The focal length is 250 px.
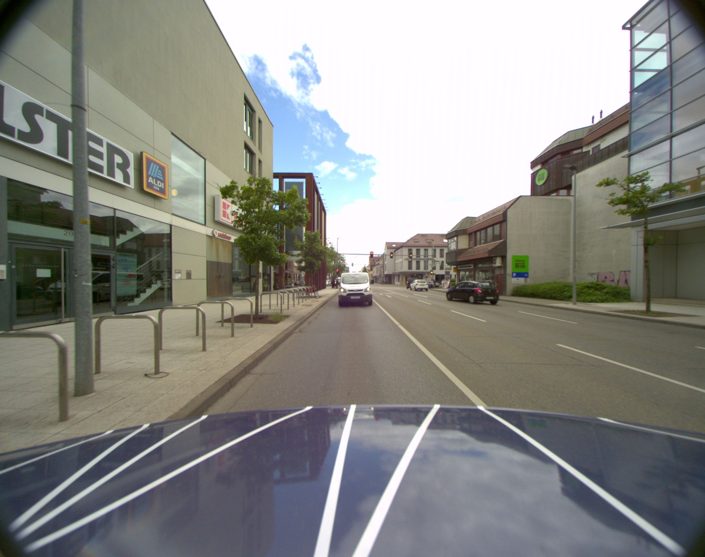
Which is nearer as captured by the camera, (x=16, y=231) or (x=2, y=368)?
(x=2, y=368)

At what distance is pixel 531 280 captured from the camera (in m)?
22.2

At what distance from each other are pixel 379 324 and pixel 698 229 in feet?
61.4

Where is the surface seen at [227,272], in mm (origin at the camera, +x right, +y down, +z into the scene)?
(-8205, -585, 16061)

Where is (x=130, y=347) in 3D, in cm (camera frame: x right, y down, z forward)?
(-493, 147, 547)

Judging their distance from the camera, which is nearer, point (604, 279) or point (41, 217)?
point (41, 217)

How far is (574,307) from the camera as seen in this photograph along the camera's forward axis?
12837 mm

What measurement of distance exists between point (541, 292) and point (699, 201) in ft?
28.5

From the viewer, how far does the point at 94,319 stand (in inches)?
313

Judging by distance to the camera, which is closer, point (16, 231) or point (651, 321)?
point (16, 231)

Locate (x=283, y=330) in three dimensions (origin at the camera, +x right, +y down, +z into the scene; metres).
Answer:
(-2.14, 1.51, 7.56)

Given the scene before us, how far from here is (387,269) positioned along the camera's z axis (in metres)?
79.0

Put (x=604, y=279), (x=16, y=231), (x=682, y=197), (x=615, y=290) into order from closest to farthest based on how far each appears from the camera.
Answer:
(x=16, y=231)
(x=682, y=197)
(x=615, y=290)
(x=604, y=279)

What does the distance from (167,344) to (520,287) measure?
24.1m

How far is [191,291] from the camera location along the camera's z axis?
1252cm

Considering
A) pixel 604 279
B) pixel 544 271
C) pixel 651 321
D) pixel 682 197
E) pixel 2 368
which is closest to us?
pixel 2 368

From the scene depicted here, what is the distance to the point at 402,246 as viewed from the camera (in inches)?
2662

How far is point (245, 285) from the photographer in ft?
85.9

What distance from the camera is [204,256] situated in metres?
13.6

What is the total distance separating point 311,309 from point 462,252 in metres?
23.1

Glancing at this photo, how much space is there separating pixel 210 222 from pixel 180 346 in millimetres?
10595

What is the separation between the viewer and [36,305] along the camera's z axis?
9388mm

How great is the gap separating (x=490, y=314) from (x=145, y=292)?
48.1ft
